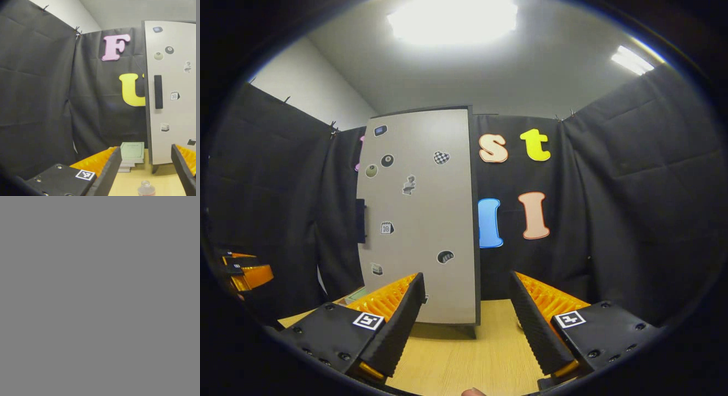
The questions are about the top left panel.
Input: the depth at the spot at pixel x=106, y=57? [inches] No need to be exact.
Output: 31 inches
Input: Has the spot at pixel x=91, y=134 got more than 50 inches of space between it and the camera?
Output: No
Input: does the spot at pixel x=105, y=86 exceed 21 inches in distance from the camera
Output: Yes
Input: Work out how far the spot at pixel x=91, y=134 is from the spot at pixel x=108, y=78. [inches] No need to be exact.
Output: 20 inches
Input: How far does the spot at pixel x=46, y=83 lie from the point of view of this shot? [inches] No need to be exact.
Output: 29 inches
Input: From the camera, how far is the spot at pixel x=108, y=78? [inches] No need to be exact.
Output: 31 inches
